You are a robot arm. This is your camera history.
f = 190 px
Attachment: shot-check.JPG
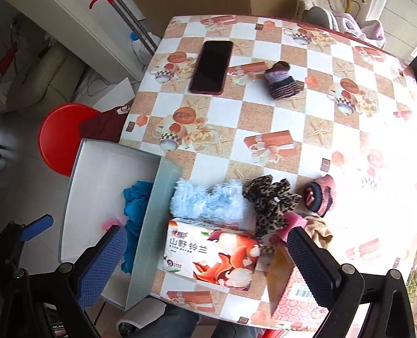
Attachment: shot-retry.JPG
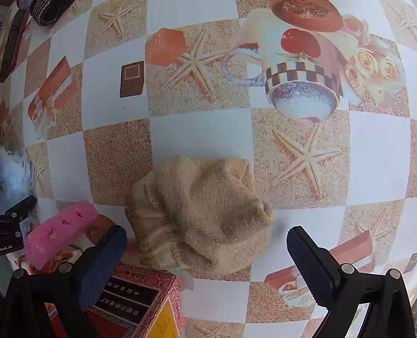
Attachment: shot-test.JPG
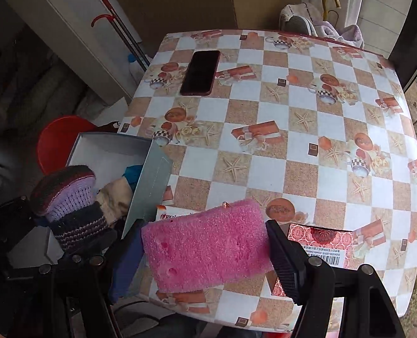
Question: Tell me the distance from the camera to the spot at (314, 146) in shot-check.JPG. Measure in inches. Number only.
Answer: 13.2

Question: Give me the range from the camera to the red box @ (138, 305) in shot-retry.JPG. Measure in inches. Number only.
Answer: 4.2

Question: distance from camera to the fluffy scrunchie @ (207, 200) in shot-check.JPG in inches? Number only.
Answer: 12.9

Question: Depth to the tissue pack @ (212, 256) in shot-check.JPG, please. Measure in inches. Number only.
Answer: 11.0

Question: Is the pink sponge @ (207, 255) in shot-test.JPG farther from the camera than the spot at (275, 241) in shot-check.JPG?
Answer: No.

